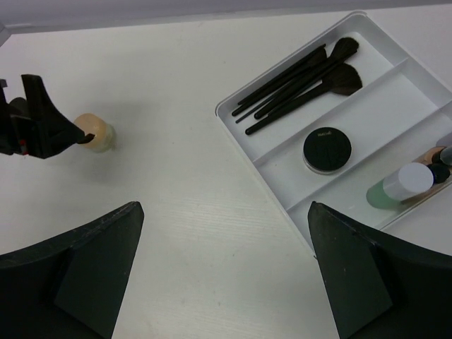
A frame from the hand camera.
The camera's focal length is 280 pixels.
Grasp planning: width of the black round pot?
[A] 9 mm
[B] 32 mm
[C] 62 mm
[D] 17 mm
[C] 62 mm
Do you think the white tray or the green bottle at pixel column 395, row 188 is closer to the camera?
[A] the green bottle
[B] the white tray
[A] the green bottle
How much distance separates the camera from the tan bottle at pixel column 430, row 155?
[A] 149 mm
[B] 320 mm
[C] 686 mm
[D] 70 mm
[B] 320 mm
